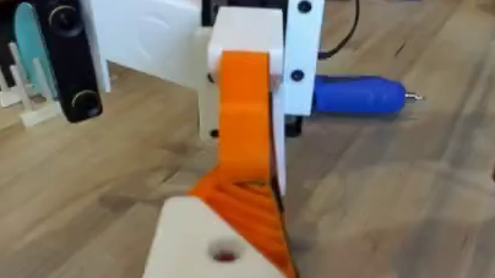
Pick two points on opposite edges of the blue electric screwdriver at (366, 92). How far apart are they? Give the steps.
Physical size ≈ 4.3 cm
Opposite edges: (366, 76), (366, 114)
Size in pixels = 114 − 76 = 38 px
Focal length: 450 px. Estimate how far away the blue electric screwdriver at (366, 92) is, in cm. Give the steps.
Depth = focal length × physical size / size in pixels = 450 × 4.3 / 38 = 50.9 cm
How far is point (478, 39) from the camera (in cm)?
69.7
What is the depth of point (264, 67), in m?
0.18
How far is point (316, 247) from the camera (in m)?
0.37
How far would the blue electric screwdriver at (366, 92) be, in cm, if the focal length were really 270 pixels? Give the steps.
Depth = focal length × physical size / size in pixels = 270 × 4.3 / 38 = 30.6 cm
